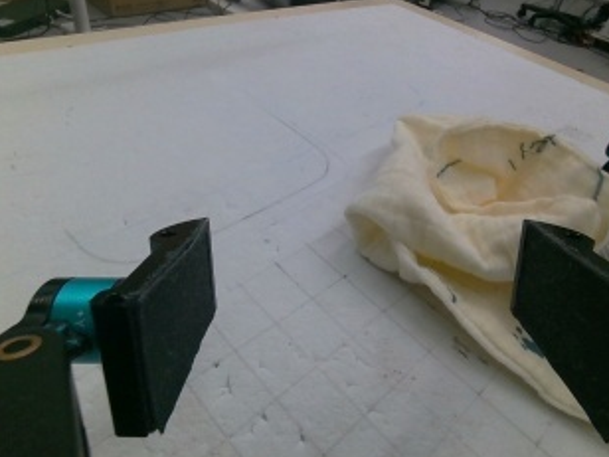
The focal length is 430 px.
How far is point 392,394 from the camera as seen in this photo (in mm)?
155

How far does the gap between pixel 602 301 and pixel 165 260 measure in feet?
0.252

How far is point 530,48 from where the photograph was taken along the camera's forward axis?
2.594 meters

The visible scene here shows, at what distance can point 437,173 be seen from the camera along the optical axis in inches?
8.10

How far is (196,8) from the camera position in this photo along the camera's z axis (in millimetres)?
2276

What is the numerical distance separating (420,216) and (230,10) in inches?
95.57

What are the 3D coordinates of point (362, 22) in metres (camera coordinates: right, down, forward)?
(0.065, -0.228, 0.471)

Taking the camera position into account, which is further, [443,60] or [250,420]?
[443,60]

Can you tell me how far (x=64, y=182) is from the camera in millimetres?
216

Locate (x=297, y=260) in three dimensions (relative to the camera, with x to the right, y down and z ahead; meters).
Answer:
(-0.003, 0.014, 0.198)

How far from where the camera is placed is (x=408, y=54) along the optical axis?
41.8cm

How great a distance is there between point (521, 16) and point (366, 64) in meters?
3.341

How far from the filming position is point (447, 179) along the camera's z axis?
0.669ft

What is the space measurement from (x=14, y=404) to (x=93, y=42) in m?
0.358

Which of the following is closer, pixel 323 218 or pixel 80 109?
pixel 323 218

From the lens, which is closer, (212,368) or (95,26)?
(212,368)

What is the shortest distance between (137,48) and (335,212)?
233 mm

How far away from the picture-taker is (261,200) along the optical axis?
0.225m

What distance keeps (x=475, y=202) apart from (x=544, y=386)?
3.22 inches

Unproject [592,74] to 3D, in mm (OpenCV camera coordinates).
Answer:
(1674, -898, 2403)

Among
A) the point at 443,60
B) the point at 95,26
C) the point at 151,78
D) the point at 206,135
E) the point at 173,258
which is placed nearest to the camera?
the point at 173,258

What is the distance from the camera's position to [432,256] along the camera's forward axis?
0.181 metres

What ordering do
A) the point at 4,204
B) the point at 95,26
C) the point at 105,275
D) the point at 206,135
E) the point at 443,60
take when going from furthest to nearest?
the point at 95,26 → the point at 443,60 → the point at 206,135 → the point at 4,204 → the point at 105,275
